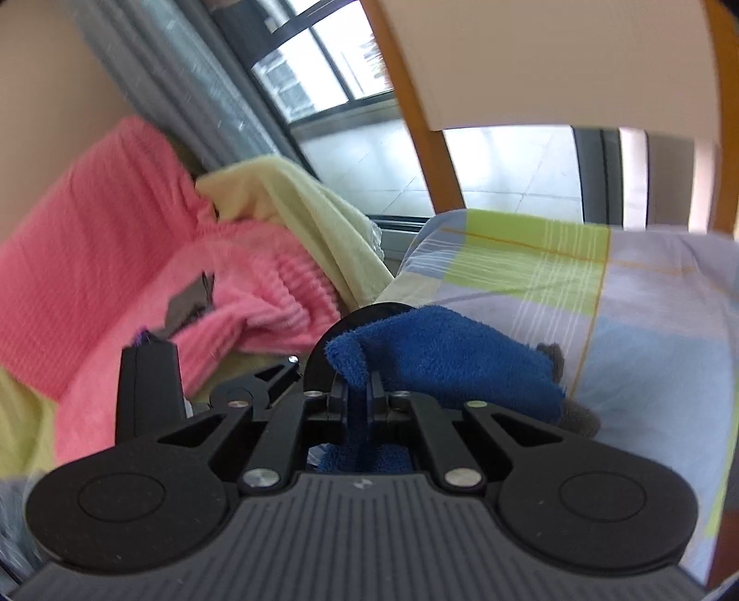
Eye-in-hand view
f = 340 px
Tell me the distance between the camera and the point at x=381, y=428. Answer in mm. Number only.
93
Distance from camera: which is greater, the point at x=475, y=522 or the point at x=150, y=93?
point at x=150, y=93
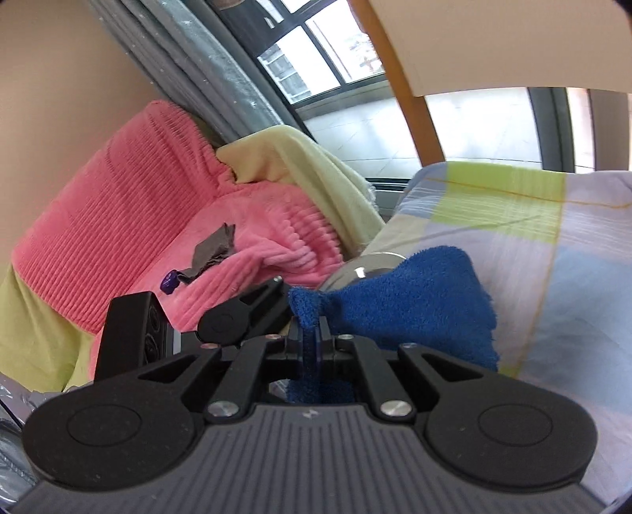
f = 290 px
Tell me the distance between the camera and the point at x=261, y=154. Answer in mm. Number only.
727
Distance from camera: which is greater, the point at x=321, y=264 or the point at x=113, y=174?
point at x=113, y=174
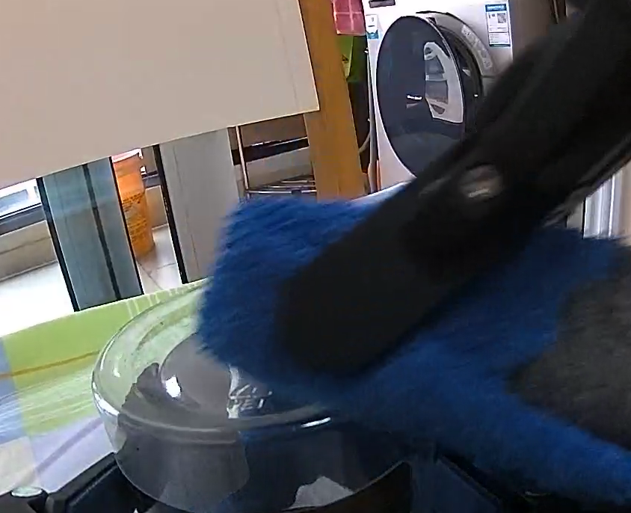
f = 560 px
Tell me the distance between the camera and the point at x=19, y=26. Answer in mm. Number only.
413
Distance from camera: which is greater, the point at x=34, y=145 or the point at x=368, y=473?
point at x=34, y=145
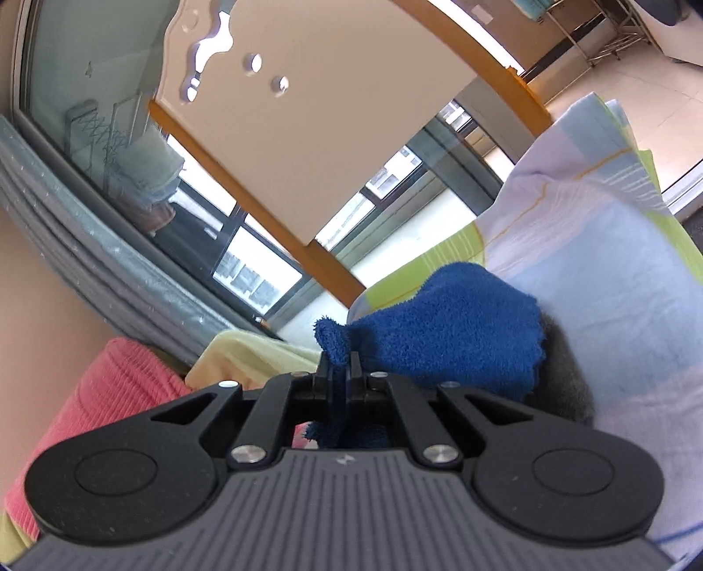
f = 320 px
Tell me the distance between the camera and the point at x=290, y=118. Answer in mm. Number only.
364
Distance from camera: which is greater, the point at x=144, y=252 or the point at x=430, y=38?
point at x=144, y=252
